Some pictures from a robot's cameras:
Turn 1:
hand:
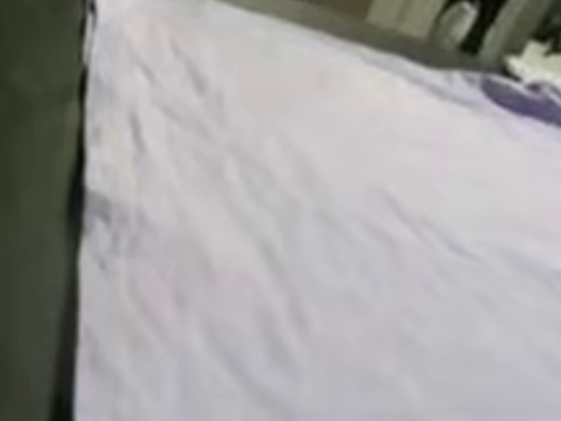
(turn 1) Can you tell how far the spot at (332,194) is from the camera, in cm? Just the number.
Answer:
42.3
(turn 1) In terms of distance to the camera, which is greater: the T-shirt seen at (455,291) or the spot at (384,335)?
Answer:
T-shirt seen at (455,291)
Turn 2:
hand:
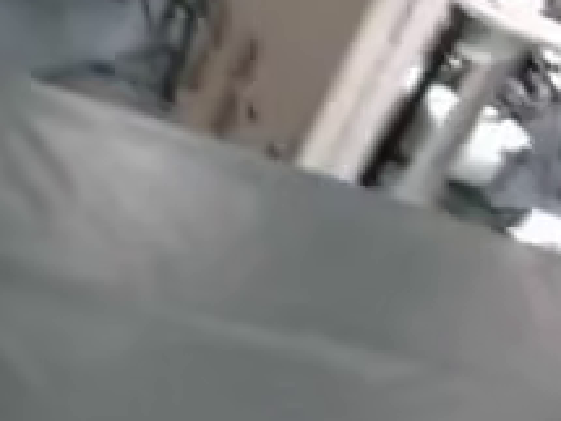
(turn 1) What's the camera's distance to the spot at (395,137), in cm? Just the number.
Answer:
51.0
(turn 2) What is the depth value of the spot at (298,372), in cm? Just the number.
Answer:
41.2
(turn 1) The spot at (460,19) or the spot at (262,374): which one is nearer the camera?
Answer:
spot at (262,374)
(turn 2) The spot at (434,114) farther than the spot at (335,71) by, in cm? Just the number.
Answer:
167.2
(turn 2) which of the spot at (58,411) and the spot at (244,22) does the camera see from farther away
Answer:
spot at (244,22)
